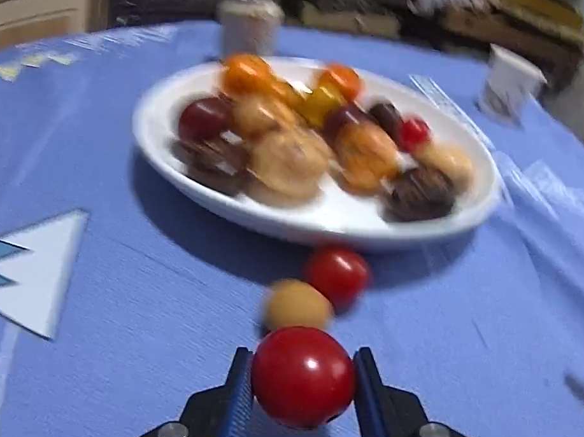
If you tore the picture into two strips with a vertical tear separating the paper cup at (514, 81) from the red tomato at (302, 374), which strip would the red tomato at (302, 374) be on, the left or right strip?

left

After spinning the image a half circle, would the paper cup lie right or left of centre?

left

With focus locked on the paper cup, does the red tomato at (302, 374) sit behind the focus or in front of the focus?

in front of the focus

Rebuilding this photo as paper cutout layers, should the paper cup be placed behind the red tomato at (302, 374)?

yes

